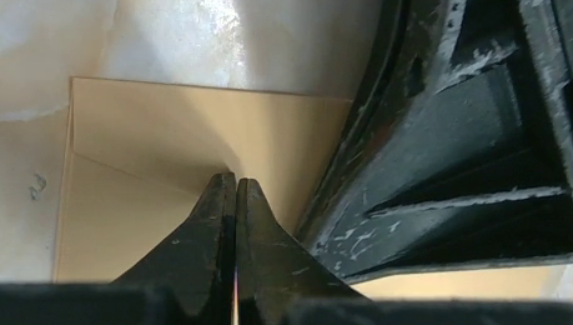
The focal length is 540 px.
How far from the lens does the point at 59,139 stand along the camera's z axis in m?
0.123

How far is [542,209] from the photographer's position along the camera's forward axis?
146 millimetres

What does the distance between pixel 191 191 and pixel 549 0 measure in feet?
0.313

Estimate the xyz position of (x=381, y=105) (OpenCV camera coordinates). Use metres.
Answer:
(0.023, -0.014, 0.136)

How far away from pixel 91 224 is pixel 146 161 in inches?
0.84

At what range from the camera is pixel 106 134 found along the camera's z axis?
0.129 metres

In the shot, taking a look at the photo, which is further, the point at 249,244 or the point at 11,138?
the point at 11,138

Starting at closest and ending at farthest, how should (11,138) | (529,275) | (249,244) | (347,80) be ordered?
(249,244) → (11,138) → (347,80) → (529,275)

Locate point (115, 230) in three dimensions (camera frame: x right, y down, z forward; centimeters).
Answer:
(-4.5, 1.8, 14.0)

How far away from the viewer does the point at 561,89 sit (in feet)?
0.374

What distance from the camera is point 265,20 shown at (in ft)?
0.460

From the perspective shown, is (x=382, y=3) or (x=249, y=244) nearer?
(x=249, y=244)

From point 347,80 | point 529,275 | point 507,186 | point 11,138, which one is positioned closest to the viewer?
point 11,138

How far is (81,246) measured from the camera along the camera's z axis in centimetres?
13.7

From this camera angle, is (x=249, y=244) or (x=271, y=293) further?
(x=249, y=244)

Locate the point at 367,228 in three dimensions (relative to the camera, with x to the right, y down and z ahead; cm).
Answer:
(2.2, 1.8, 15.5)

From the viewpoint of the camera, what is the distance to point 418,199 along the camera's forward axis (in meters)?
0.147

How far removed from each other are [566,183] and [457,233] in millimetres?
36

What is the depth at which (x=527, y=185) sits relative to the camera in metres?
0.136

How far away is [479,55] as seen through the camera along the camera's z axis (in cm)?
11.4

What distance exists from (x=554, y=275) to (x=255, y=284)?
0.769 ft

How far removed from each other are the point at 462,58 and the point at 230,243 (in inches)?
2.40

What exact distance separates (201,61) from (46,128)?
0.041 m
